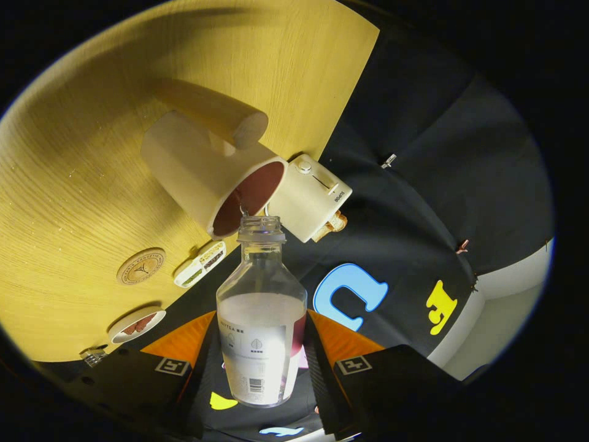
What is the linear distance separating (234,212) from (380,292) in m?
0.866

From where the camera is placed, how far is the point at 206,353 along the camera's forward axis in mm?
73

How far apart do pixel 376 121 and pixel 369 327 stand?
1.116 m

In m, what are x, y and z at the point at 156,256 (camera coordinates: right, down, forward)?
(-0.216, 0.063, 0.257)

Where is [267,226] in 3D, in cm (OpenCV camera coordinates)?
(-1.6, 0.4, 12.0)

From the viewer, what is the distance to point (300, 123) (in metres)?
0.367

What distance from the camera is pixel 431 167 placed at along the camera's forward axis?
872mm

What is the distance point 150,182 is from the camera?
163 mm

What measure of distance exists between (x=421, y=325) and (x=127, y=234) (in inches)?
49.28

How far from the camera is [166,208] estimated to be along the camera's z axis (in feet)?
0.710

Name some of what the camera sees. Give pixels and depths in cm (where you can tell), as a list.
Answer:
- wooden table [70, 184]
- cream toaster [309, 196]: 43.5 cm
- wooden cylinder [217, 113]: 6.9 cm
- cream cup [211, 172]: 9.9 cm
- small white packet [200, 264]
- round wooden coaster [141, 266]: 23.1 cm

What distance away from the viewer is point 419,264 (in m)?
0.910

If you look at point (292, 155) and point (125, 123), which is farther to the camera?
point (292, 155)

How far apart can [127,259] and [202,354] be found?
8.67 inches

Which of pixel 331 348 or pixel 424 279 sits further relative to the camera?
pixel 424 279

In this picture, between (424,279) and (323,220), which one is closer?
(323,220)

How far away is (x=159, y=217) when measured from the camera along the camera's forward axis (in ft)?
0.701

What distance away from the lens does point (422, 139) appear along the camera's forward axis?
31.42 inches
